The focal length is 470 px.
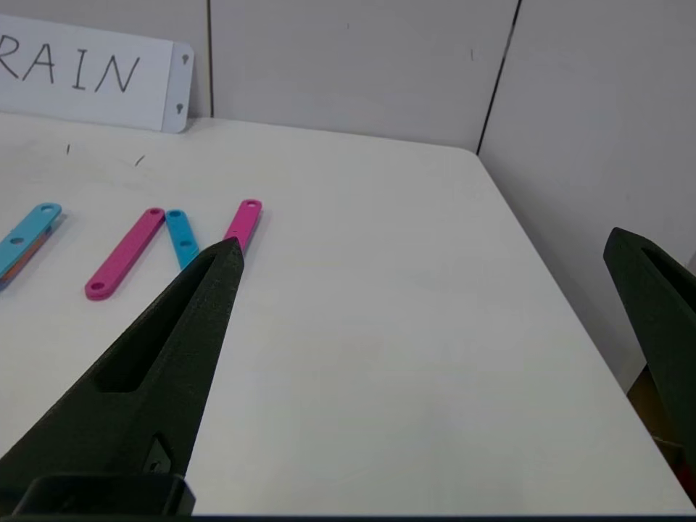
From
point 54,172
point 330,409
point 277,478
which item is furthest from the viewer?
point 54,172

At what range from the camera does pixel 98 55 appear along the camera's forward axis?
0.62 m

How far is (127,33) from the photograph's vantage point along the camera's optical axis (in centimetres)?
62.1

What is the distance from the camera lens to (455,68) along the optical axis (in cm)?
65.6

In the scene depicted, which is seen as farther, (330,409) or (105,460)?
(330,409)

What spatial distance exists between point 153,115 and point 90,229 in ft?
0.82

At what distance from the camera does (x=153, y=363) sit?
9.3 centimetres

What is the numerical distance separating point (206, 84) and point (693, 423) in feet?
2.25

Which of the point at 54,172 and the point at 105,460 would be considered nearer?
the point at 105,460

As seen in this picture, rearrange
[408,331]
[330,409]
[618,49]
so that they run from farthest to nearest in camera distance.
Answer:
[618,49] > [408,331] > [330,409]

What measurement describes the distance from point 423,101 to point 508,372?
18.48 inches

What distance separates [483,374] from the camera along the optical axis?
0.33m

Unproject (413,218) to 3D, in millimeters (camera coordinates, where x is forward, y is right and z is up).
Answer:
(511, 72, 46)

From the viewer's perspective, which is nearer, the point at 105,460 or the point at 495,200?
the point at 105,460

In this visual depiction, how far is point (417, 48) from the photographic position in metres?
0.64

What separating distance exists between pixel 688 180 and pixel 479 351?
0.24 meters

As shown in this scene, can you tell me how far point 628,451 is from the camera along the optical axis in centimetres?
28.0

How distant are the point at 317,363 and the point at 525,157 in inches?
17.42

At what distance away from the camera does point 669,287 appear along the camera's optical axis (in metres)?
0.09

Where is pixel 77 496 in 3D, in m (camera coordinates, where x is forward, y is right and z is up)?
(0.064, -0.035, -0.031)

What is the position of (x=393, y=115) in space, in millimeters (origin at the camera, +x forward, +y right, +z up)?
(690, 68, 212)

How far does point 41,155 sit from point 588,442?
58.3 centimetres

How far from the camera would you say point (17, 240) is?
0.39m
